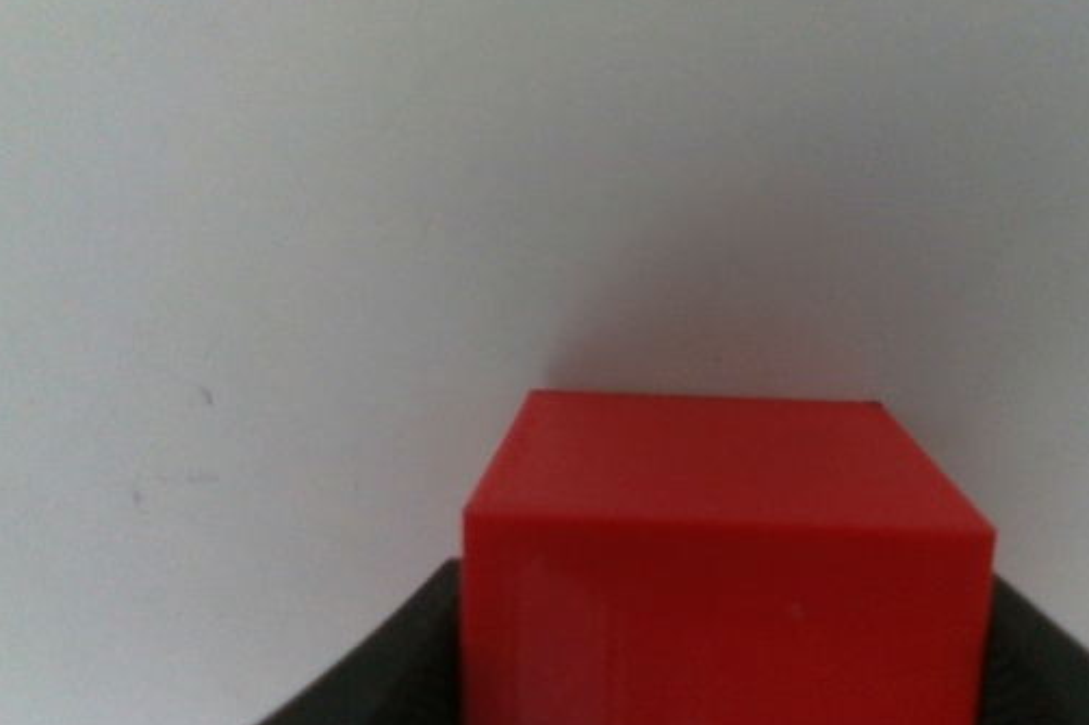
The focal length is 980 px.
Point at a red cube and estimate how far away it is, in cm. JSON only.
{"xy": [727, 571], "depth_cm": 9.7}
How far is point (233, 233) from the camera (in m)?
0.135
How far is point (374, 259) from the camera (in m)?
0.135
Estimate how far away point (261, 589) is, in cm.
14.5
